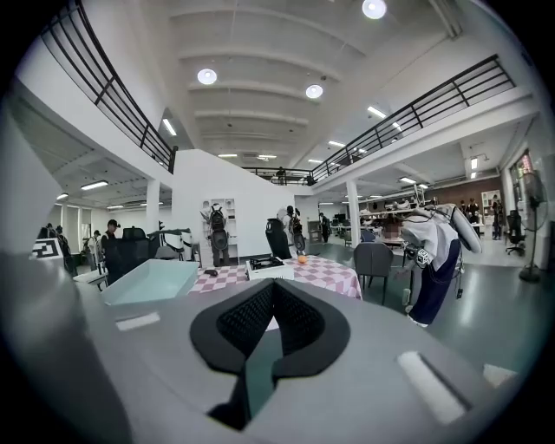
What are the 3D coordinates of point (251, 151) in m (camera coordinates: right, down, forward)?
(-1.710, -4.462, 8.181)

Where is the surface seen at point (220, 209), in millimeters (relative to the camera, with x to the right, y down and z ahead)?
(-1302, -192, 2918)

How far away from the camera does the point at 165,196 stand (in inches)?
182.74

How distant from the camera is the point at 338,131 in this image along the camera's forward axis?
219.44 inches

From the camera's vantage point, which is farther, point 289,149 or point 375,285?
point 289,149

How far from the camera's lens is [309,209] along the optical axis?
6669mm

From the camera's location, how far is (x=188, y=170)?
3634 millimetres

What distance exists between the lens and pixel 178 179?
11.649ft

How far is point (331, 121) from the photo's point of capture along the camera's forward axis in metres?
4.818

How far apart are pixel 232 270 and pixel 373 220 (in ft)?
13.857

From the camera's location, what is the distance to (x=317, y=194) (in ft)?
20.822

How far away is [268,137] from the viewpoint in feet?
22.939

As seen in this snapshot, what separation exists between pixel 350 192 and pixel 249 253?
386.8 cm

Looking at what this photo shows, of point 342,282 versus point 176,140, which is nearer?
point 342,282

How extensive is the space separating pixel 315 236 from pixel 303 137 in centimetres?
560.4

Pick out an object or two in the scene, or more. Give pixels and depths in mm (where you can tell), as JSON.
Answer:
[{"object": "stove", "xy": [266, 264], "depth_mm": 918}, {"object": "pan", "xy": [148, 283]}]

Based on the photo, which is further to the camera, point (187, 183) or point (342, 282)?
point (187, 183)

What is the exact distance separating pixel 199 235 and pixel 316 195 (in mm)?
5448
